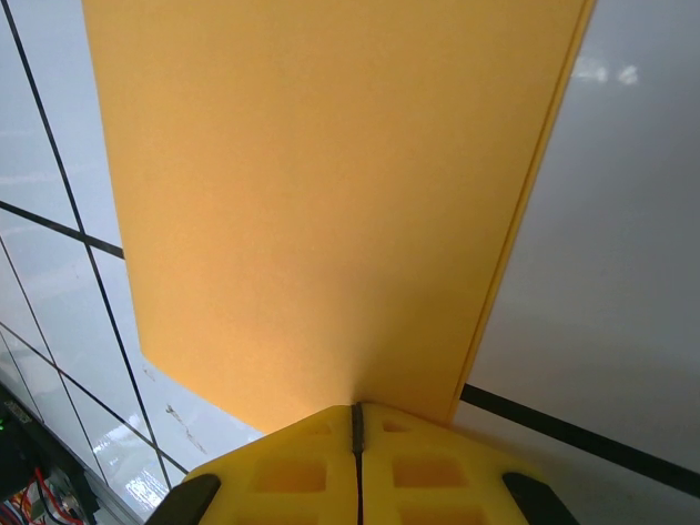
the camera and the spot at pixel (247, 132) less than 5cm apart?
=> No.
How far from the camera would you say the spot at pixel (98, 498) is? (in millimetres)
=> ~333mm.
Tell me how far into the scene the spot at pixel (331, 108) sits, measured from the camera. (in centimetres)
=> ~6.8cm.
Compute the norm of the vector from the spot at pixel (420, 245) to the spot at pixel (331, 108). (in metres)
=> ~0.025m.
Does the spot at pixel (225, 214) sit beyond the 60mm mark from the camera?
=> Yes.
